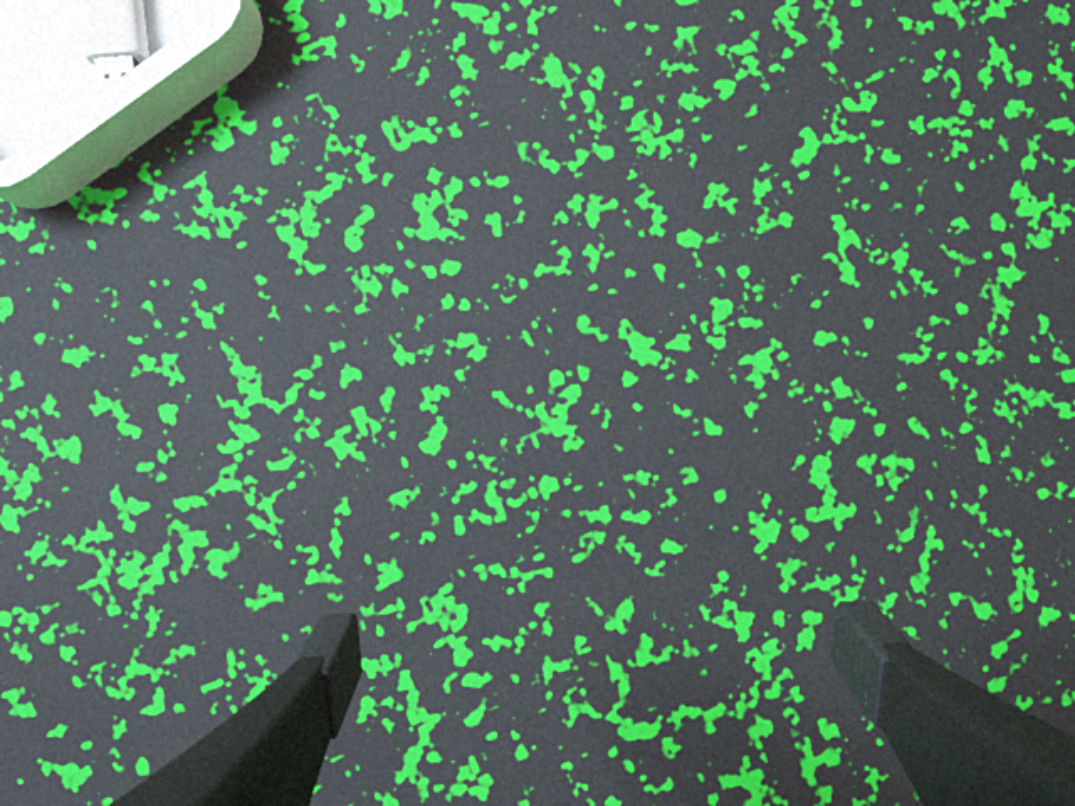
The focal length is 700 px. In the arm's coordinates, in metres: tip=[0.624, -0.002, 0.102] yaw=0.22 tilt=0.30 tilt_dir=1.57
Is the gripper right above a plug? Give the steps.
Plug: pixel (113, 37)
Going straight down, the gripper lands at: (556, 554)
Gap right in the image ~ -0.138 m
Gap up in the image ~ 0.170 m
Image right, in the arm's axes = (cos(yaw), sin(yaw)) = (cos(0.22), sin(0.22)) = (0.976, 0.218)
Image up, in the arm's axes = (-sin(yaw), cos(yaw)) = (-0.218, 0.976)
Move = gap right * image right + gap up * image up = -0.138 * (0.976, 0.218) + 0.170 * (-0.218, 0.976) = (-0.172, 0.136) m
Goal = tip + move = (0.624, -0.002) + (-0.172, 0.136) = (0.452, 0.134) m
Length of the move = sqrt((-0.172)**2 + 0.136**2) = 0.219 m
Lined up (within 0.02 m)? 0.219 >= 0.02, so no
